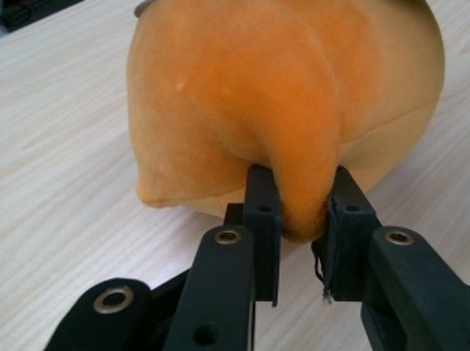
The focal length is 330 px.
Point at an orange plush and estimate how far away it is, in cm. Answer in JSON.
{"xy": [286, 78], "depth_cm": 7.1}
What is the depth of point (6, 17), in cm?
164.9
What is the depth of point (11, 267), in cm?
17.1
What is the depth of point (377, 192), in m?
0.181
